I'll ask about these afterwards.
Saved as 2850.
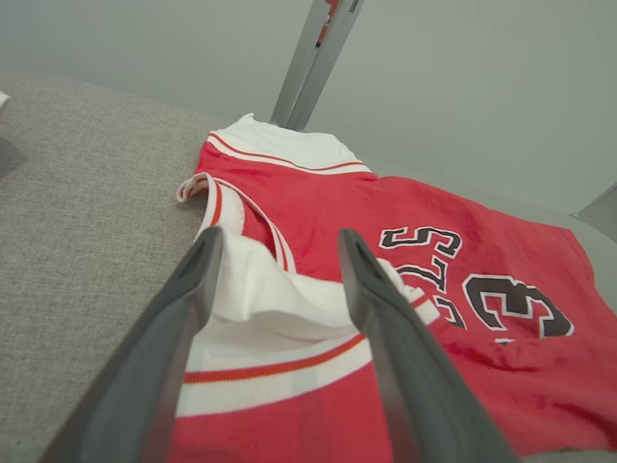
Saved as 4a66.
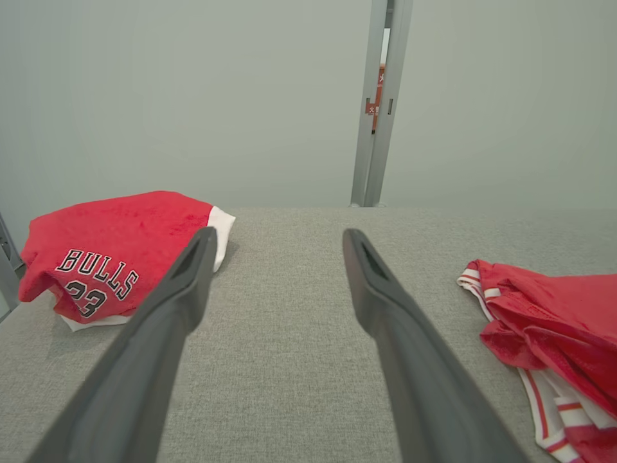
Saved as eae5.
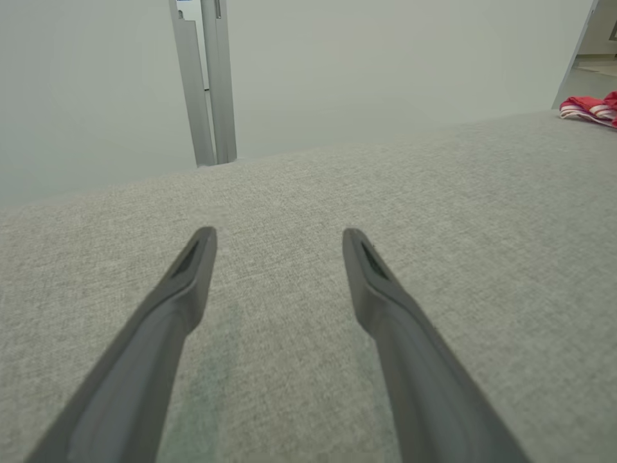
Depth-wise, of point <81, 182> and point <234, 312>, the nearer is point <234, 312>.
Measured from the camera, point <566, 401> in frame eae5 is 10 cm away.
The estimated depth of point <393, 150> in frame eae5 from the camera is 28 cm.
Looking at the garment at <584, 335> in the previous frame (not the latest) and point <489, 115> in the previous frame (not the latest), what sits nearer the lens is the garment at <584, 335> in the previous frame (not the latest).
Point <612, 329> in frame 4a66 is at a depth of 25 cm.
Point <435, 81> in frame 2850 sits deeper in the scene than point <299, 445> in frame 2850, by 51 cm.
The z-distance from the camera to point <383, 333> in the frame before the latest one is 8 cm.
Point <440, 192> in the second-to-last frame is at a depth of 85 cm.
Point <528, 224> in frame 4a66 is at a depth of 48 cm.
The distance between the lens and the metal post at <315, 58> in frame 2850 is 55 cm.
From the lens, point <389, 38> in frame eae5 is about 59 cm away.
